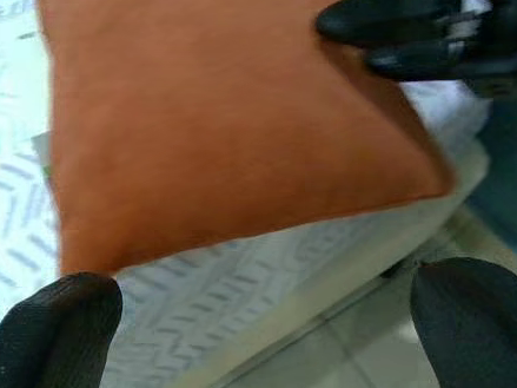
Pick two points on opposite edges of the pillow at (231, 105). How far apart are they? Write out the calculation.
Actual size ≈ 20.0 cm
Edge pixels: (52, 121), (399, 91)
Apparent size = sqrt((399 - 52)^2 + (121 - 91)^2) = 348 px
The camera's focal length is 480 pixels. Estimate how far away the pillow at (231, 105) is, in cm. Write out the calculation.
Depth = focal length * actual size / apparent size = 480 * 20.0 / 348 = 27.6 cm
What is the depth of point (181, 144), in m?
0.25
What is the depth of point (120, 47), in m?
0.27
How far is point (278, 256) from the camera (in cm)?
40.0
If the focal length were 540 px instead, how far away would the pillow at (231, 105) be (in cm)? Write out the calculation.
Depth = focal length * actual size / apparent size = 540 * 20.0 / 348 = 31.0 cm
